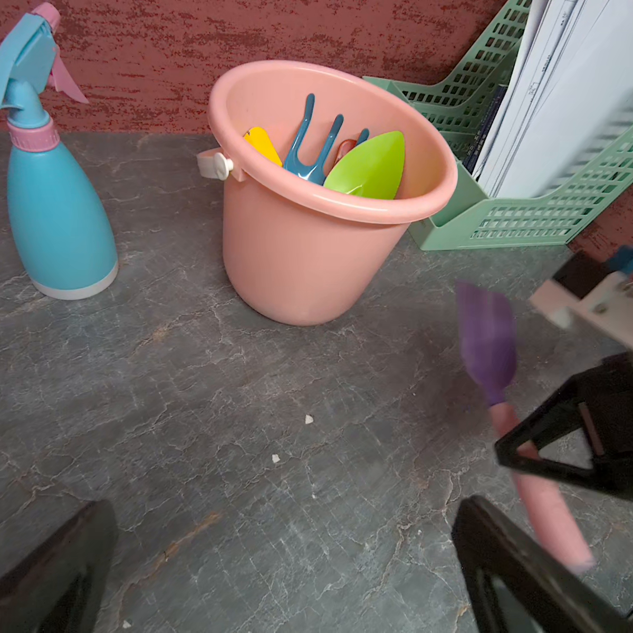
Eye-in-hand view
To be in line with the handle at column 558, row 533, the fingertips should slide 18 cm to the right.
The separation between the fingertips and the pink bucket at column 308, row 240 measures 22 cm.
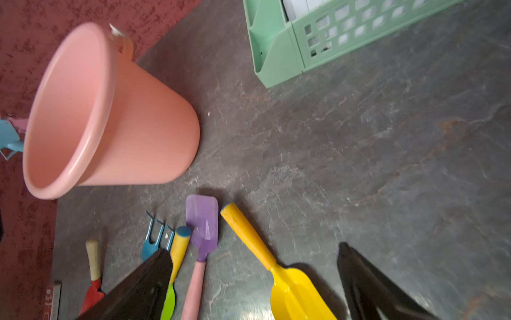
To be in line with the pink bucket at column 112, row 130, the fingertips should slide 16 cm to the left.
The separation between the fingertips and the yellow scoop at column 297, row 302 measures 19 cm.
